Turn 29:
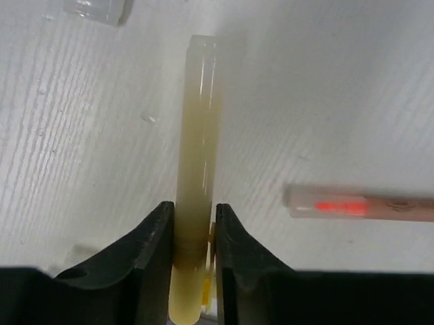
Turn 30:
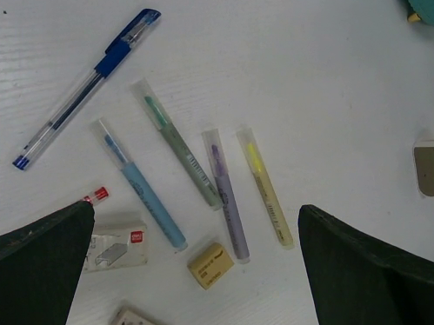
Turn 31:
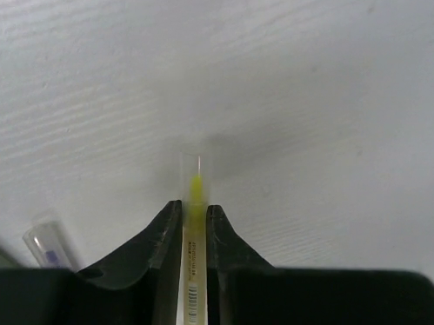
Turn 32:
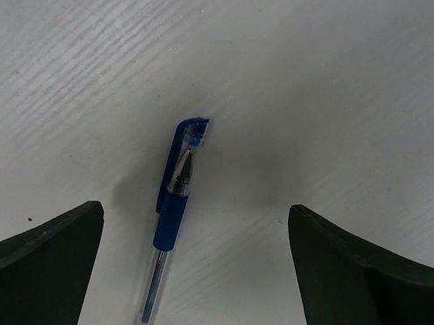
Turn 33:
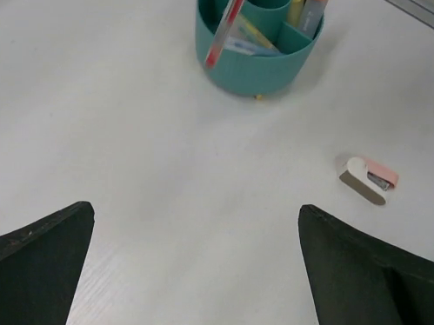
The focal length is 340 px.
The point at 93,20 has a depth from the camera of 18.8 inches.
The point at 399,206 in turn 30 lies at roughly 15.4 inches from the camera.
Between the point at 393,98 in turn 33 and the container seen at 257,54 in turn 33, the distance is 9.1 inches.
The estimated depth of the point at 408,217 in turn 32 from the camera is 6.2 inches.
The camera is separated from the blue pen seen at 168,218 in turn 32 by 6.0 inches.
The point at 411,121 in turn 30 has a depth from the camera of 15.6 inches.
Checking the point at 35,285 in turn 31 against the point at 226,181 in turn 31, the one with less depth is the point at 35,285 in turn 31.
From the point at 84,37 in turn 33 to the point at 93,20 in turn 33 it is 1.2 inches.
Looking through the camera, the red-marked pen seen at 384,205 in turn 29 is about 7.2 inches away.
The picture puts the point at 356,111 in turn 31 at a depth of 6.6 inches.
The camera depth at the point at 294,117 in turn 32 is 5.7 inches.
